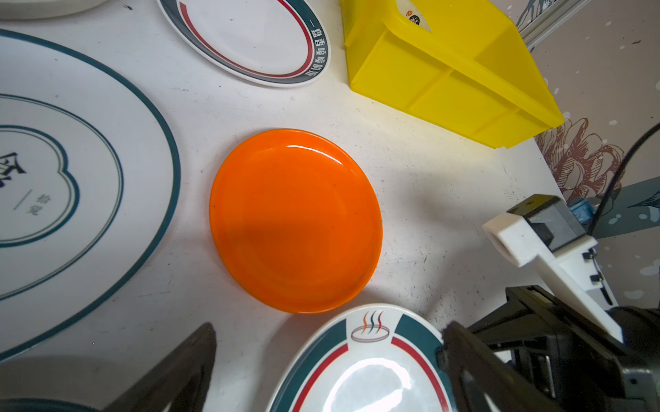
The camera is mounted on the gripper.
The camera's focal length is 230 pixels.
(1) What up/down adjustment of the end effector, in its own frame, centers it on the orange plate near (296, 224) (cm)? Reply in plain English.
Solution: For the arm to point straight at the orange plate near (296, 224), its up/down shift in the gripper frame is 2.0 centimeters down.
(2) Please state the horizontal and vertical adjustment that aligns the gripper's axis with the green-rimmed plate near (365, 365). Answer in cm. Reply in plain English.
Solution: To line the gripper up with the green-rimmed plate near (365, 365) in its own frame, it should move 3.1 centimeters right and 10.7 centimeters down.
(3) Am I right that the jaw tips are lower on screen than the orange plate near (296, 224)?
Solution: Yep.
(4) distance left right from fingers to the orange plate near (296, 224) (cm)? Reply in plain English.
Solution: I need to move sideways to line up with the orange plate near (296, 224), and the move is 2.5 centimeters left.
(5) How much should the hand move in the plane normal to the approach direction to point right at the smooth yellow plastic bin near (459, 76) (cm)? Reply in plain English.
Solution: The sideways and vertical offset from the gripper's axis to the smooth yellow plastic bin near (459, 76) is 16.7 centimeters right and 8.8 centimeters up.
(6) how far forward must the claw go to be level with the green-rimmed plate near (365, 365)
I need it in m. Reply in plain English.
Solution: Ignoring sideways offset, the green-rimmed plate near (365, 365) is ahead of the fingertips along the gripper's axis by 0.050 meters.
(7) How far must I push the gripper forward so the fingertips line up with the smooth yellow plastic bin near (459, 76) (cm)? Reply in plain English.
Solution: The approach-axis offset between the TCP and the smooth yellow plastic bin near (459, 76) is 26.0 centimeters.
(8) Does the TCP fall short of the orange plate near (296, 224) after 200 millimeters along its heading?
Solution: Nope.
